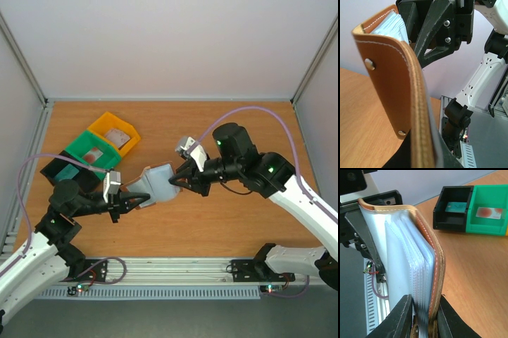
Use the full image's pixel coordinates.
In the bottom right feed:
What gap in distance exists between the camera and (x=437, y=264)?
7.4 cm

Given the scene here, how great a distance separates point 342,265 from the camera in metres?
0.579

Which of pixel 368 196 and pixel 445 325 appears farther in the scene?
pixel 368 196

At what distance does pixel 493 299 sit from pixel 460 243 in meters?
0.207

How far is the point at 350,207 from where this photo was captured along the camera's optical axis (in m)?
0.166

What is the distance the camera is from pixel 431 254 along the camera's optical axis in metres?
0.077

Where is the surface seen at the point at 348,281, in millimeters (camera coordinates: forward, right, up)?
(530, -295, -106)

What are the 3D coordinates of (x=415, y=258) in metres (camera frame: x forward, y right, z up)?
(0.077, -0.005, -0.002)

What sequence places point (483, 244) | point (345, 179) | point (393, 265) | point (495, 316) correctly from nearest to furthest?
point (393, 265) < point (345, 179) < point (495, 316) < point (483, 244)

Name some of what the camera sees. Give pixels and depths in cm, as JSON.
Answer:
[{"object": "teal card", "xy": [454, 206], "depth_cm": 56.3}]

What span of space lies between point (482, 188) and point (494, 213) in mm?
102

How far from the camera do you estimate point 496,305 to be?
0.362 meters

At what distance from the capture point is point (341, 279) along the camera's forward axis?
1.784ft

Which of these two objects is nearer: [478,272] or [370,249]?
[370,249]

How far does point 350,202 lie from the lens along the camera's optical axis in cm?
17.3

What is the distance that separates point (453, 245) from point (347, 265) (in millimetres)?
445

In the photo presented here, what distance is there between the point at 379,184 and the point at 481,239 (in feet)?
1.643

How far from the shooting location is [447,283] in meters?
0.427
